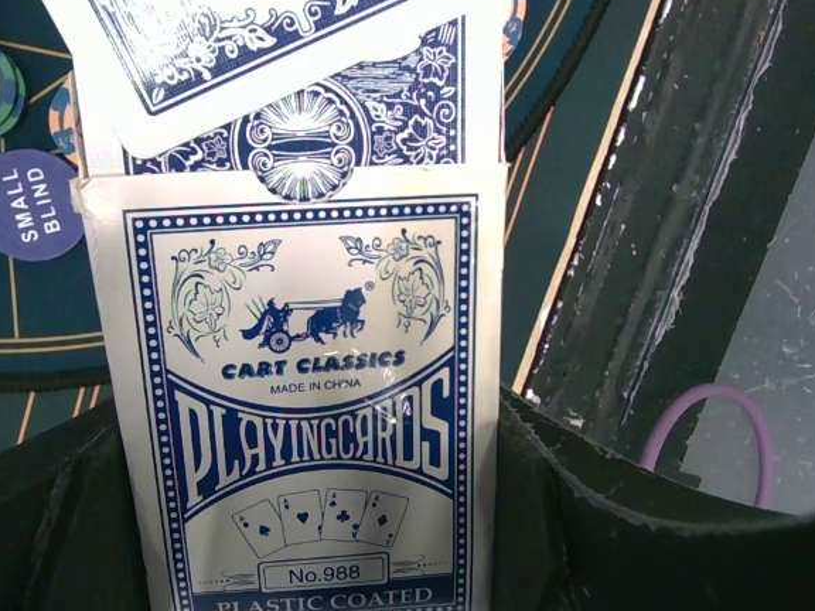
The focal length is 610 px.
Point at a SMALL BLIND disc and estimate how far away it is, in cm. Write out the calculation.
Pixel: (27, 204)
Opposite edges: (18, 150), (32, 260)
Span in pixels = √((32 - 18)² + (260 - 150)²) = 111 px
Physical span ≈ 4.6 cm
Distance = focal length × physical span / span in pixels = 610 × 4.6 / 111 = 25.3 cm
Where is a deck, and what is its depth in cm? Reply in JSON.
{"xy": [357, 102], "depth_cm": 9.0}
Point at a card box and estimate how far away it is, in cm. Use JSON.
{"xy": [307, 399], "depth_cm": 9.8}
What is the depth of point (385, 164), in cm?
9.3
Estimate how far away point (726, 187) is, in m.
0.327
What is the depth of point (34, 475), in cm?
7.9
